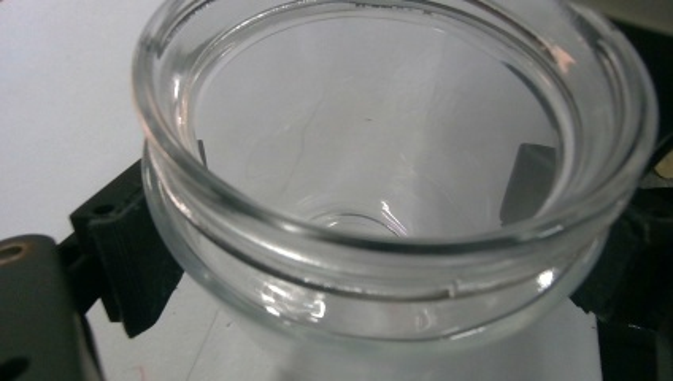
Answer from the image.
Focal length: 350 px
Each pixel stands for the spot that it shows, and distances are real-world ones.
Q1. Now find how far point (572, 342) is from point (216, 335).
A1. Straight line: 190 mm.

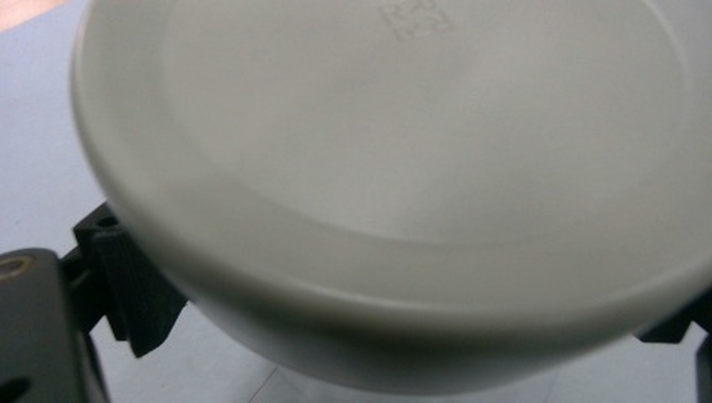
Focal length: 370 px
Q2. Now find how far point (125, 274) is from point (64, 27).
A2. Straight line: 285 mm.

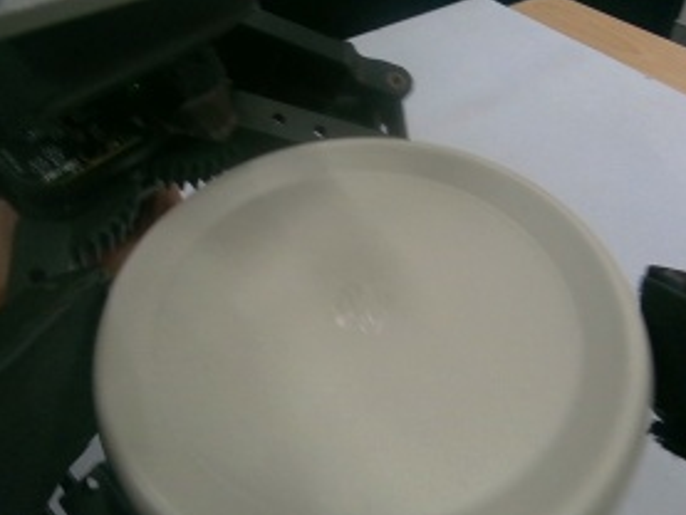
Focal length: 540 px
Q3. Now find how far point (214, 263) is from the lid near (367, 357).
A3. Straight line: 28 mm.

